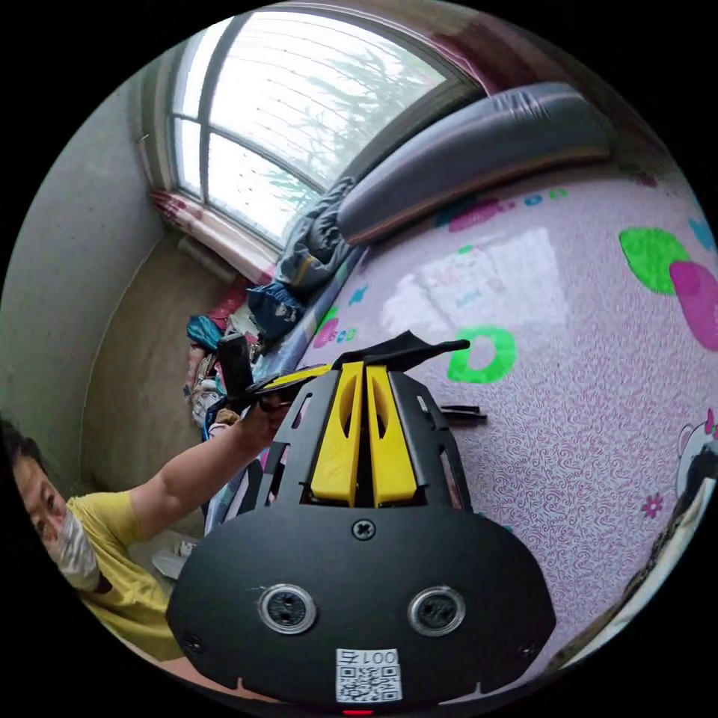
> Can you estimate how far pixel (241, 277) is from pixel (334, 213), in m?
About 1.91 meters.
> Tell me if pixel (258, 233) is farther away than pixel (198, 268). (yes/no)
No.
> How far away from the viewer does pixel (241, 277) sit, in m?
About 2.14 meters.
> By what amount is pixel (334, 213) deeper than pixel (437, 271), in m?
About 0.33 meters.
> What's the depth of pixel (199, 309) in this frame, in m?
About 2.17 meters.
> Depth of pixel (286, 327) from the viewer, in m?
About 1.01 meters.
